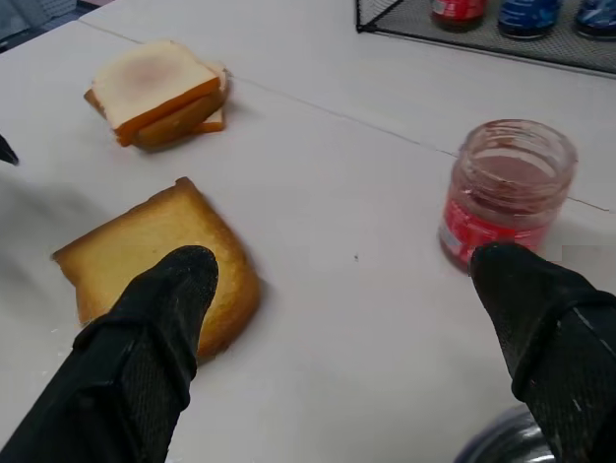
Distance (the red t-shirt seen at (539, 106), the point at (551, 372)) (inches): Red t-shirt not found.
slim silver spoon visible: False.
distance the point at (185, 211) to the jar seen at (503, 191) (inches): 8
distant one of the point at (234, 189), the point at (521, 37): point at (521, 37)
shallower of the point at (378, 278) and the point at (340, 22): point at (378, 278)
